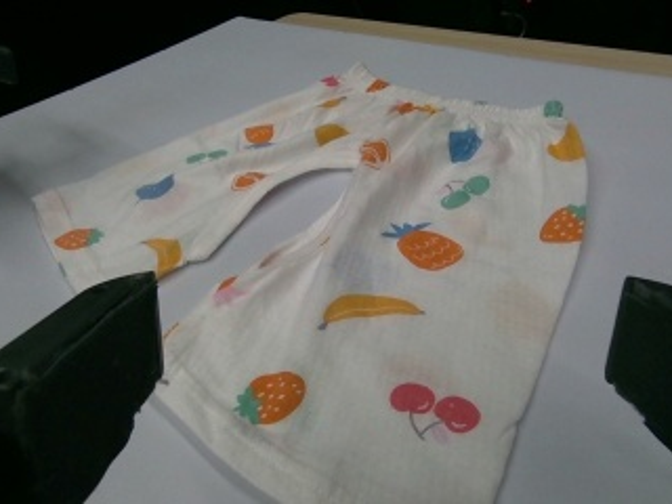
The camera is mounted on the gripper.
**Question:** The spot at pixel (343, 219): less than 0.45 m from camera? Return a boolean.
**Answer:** true

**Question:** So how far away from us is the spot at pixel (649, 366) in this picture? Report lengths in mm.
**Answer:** about 78 mm

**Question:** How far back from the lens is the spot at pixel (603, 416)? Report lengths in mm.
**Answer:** about 161 mm

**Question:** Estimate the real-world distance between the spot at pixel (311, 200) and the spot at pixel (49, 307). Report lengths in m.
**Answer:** about 0.160 m

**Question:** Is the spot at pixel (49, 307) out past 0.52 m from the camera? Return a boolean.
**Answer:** false

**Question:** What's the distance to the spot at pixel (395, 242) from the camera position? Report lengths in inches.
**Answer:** about 9.4 in

